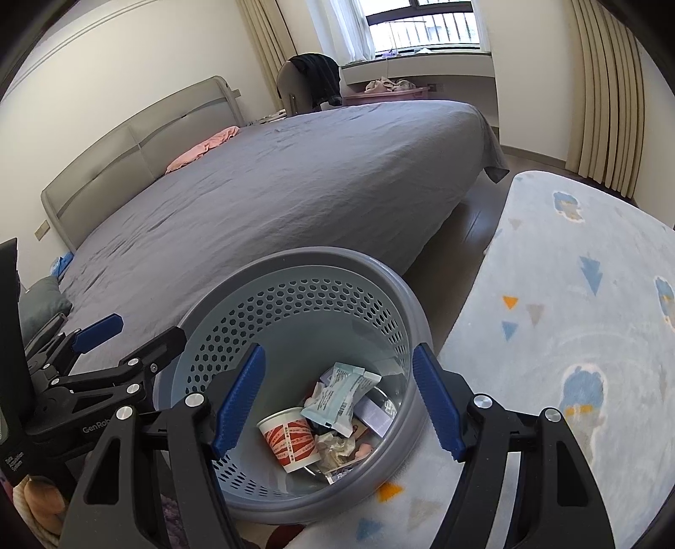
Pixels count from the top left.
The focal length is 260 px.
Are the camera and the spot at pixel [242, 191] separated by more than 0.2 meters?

yes

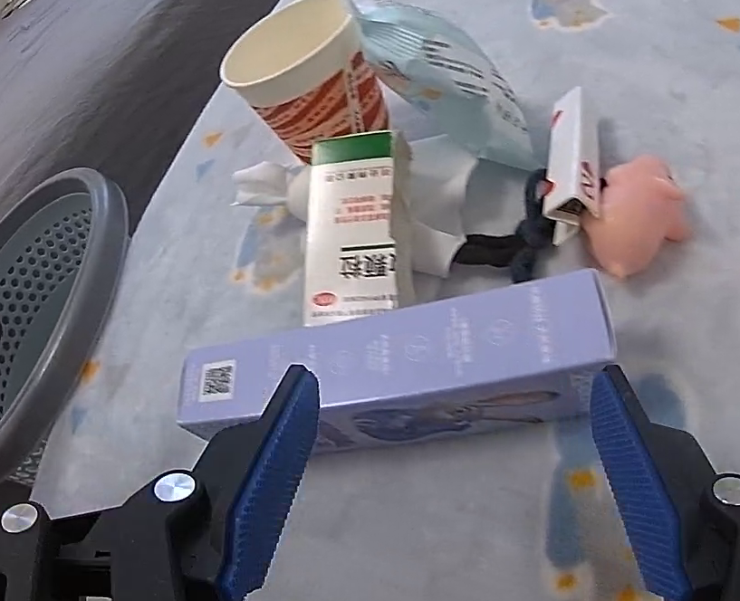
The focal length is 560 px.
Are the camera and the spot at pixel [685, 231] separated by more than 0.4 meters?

no

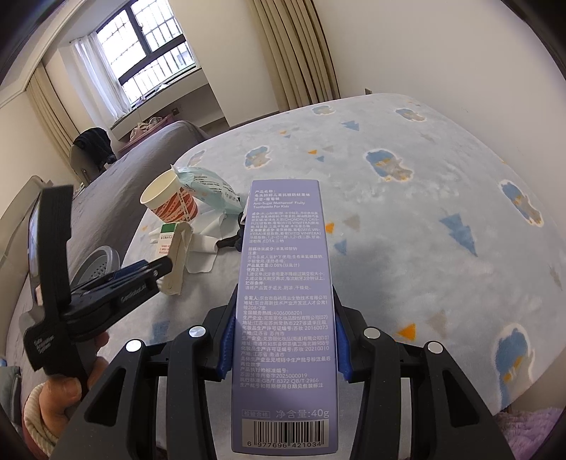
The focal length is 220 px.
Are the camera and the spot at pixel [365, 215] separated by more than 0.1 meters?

yes

